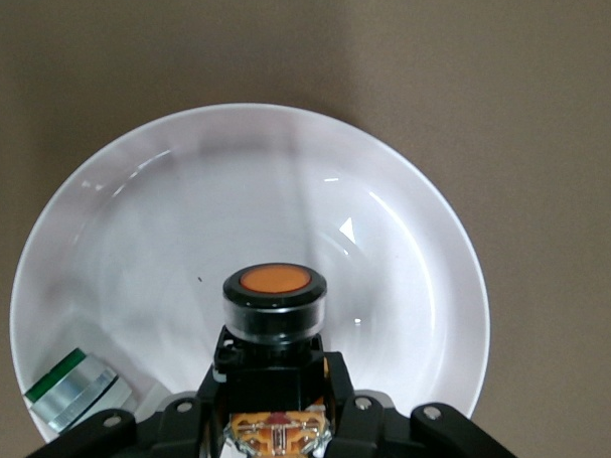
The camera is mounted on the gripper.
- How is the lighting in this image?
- Rather dim, with some glare on the plate.
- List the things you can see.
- A white plate, an orange-topped button-like part, a green and silver part, a black gripper and a brown surface.
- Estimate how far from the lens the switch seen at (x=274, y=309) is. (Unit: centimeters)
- 11.9cm.
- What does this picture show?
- A black gripper holds a round orange-topped part, which looks like a push button, over a white plate that also has a green and silver part on it.
